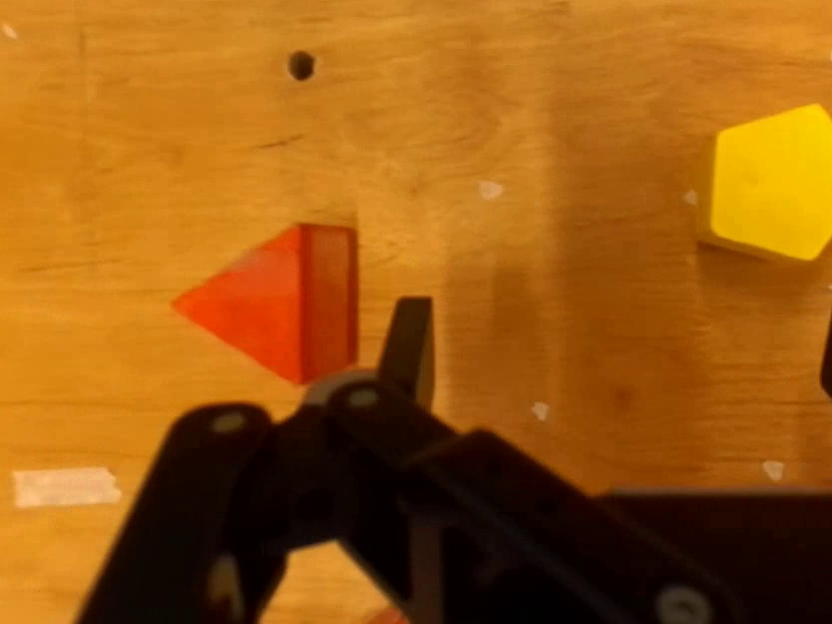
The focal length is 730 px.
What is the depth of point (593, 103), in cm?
23.1
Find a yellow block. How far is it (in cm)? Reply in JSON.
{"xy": [787, 188], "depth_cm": 18.3}
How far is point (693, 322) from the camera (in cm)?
22.9
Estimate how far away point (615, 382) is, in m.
0.233
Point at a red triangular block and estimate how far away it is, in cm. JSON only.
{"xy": [268, 305], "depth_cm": 20.5}
